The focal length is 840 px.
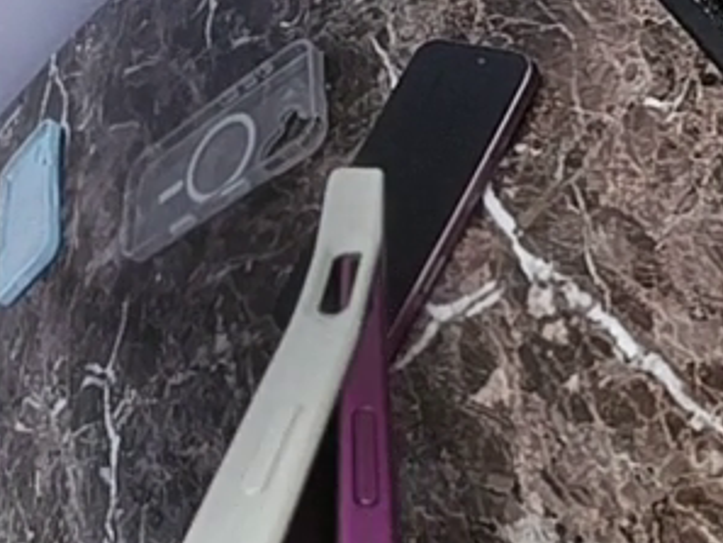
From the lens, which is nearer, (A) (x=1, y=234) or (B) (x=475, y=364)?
(B) (x=475, y=364)

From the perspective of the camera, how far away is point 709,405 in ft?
0.758

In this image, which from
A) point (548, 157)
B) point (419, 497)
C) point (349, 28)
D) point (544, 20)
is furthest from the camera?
point (349, 28)

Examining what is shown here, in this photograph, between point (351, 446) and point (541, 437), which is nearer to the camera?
point (351, 446)

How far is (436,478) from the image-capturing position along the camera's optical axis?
0.283 metres

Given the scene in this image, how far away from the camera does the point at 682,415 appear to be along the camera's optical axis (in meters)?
0.236

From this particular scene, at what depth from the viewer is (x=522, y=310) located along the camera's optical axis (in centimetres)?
28.9

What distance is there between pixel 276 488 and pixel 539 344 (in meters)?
0.195

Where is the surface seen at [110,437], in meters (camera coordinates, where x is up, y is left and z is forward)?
(-0.086, 0.129, 0.412)

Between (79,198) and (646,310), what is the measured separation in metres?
0.412

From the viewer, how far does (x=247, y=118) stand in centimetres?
44.9

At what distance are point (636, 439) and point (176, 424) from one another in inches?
8.75

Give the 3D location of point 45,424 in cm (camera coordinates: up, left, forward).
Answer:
(-9.1, 18.5, 46.1)

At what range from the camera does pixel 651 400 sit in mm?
244

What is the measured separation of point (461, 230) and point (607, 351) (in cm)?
8.1

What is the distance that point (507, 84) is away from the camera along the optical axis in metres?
0.323

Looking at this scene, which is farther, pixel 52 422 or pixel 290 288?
pixel 52 422

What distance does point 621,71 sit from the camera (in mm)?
300

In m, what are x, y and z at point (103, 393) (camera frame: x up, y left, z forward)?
(-0.066, 0.138, 0.433)

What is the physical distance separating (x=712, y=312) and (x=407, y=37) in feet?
0.693

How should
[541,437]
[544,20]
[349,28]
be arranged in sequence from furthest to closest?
[349,28], [544,20], [541,437]

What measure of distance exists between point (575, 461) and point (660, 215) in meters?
0.086

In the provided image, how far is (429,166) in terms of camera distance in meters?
0.334
